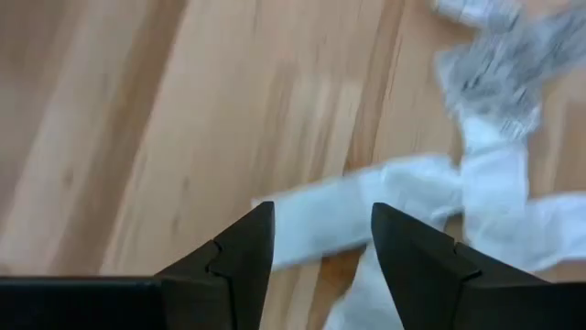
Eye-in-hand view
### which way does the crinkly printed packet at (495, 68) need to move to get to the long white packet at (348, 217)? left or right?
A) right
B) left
B

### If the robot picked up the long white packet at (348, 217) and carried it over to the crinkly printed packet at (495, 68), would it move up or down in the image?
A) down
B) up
B

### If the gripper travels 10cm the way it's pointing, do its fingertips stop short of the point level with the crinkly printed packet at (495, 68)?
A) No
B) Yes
A

